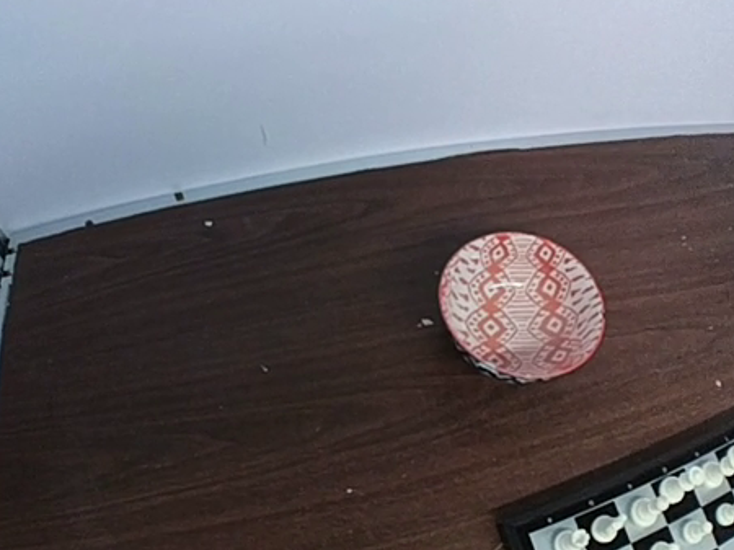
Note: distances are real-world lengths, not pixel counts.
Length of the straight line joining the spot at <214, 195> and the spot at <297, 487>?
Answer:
Somewhere around 29.5cm.
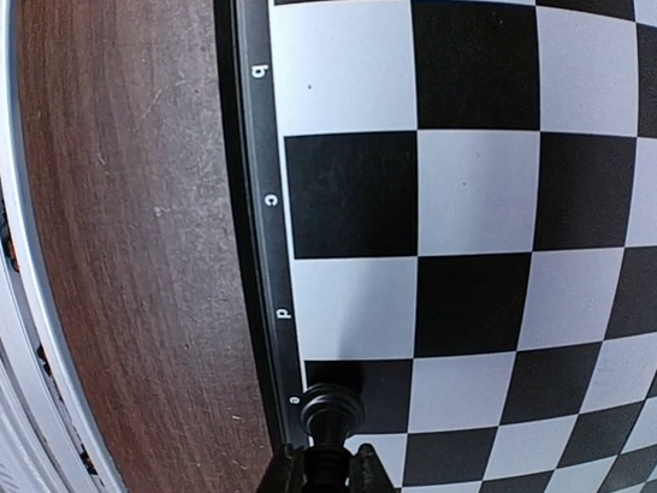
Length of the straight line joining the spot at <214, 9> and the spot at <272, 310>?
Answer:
Somewhere around 8.0cm.
